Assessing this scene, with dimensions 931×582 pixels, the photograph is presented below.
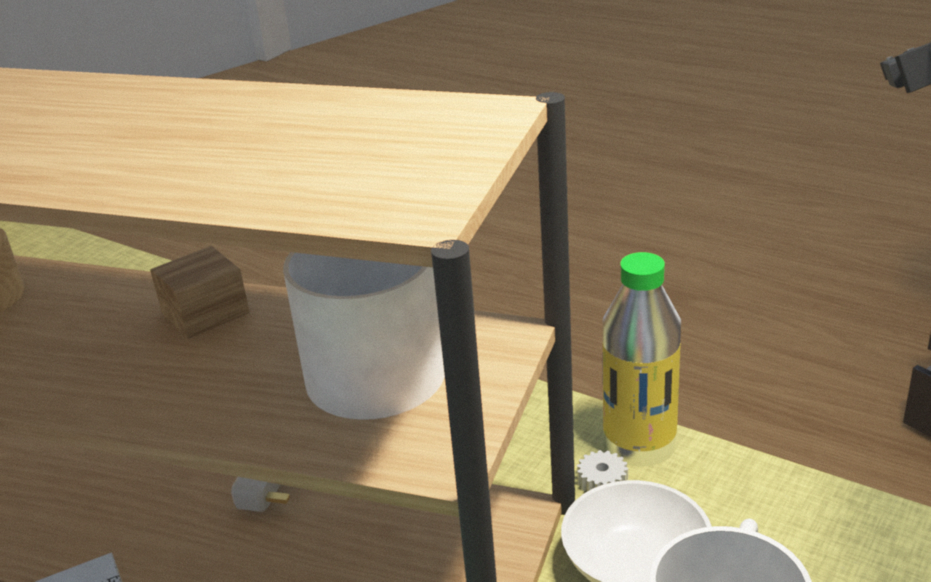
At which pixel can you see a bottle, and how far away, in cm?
(641, 365), 75.3 cm

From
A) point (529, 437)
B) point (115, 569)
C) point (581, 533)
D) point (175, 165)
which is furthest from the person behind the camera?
point (529, 437)

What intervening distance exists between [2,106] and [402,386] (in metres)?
0.306

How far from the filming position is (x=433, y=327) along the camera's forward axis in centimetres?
61.3

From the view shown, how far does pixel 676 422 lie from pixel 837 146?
6.716 ft

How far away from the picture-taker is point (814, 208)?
2388 millimetres

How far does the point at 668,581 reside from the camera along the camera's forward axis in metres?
0.623

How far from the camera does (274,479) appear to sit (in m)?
0.588

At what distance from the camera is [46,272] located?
790 millimetres

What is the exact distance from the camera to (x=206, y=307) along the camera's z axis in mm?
698

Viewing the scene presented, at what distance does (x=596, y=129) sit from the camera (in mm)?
2837

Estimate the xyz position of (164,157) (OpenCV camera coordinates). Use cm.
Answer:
(-16.2, -7.2, 57.5)

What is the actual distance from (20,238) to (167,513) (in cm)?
54.7

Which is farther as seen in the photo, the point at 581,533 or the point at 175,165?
the point at 581,533

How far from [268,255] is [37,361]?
171.2 centimetres

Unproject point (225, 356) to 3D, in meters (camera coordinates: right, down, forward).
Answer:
(-0.153, 0.041, 0.680)

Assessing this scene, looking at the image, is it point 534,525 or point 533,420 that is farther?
point 533,420

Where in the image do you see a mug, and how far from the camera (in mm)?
(364, 334), 584 mm

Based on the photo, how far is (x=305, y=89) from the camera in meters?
0.645
